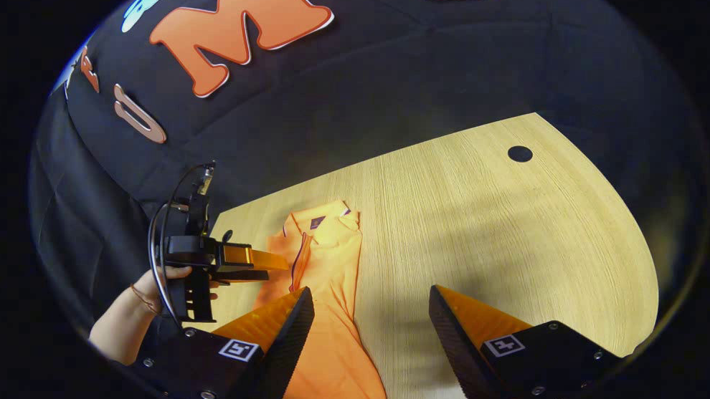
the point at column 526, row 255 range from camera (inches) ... 9.7
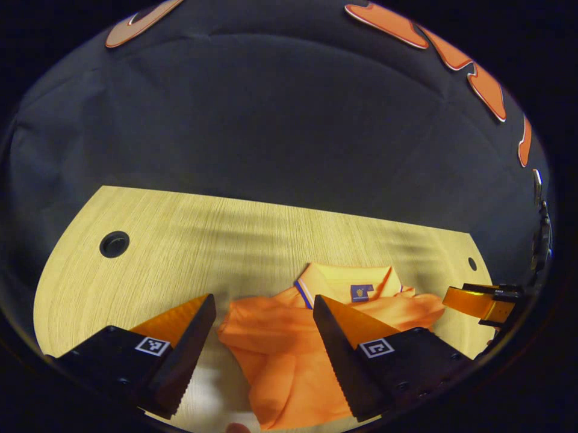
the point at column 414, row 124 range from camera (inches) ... 7.8
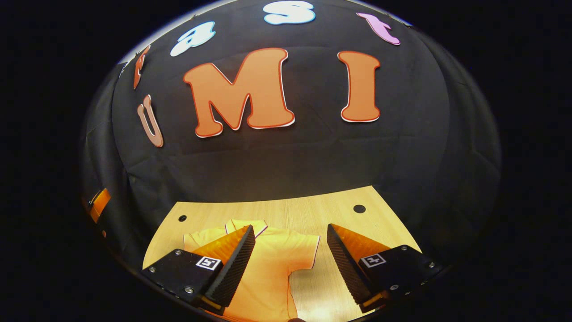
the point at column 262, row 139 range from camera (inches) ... 18.8
